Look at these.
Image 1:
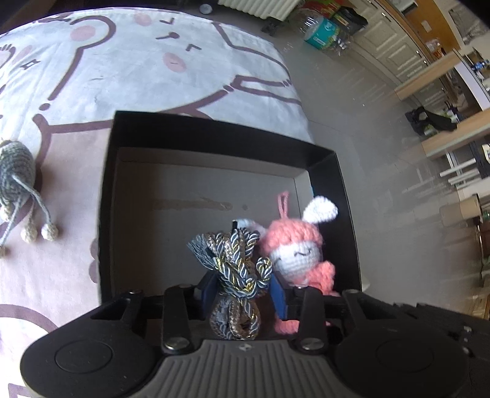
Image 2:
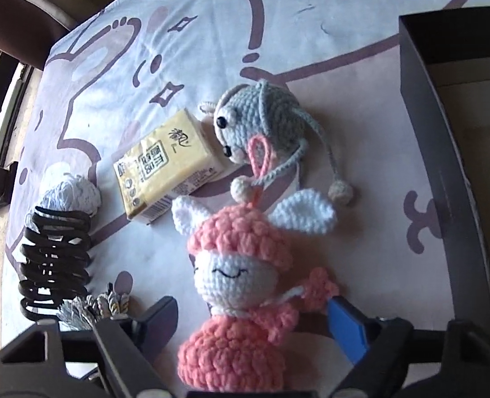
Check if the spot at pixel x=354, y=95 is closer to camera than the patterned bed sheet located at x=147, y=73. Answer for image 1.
Nope.
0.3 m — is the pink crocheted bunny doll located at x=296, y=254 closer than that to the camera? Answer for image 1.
Yep.
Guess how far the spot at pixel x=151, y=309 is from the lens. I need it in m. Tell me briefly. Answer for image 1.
0.090 m from the camera.
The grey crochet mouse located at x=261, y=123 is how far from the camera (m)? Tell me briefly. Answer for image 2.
Depth: 0.180 m.
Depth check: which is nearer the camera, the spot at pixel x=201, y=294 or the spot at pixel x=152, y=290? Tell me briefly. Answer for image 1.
The spot at pixel x=201, y=294 is nearer.
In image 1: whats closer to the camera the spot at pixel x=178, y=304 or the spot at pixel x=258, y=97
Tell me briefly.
Pretty sure it's the spot at pixel x=178, y=304.
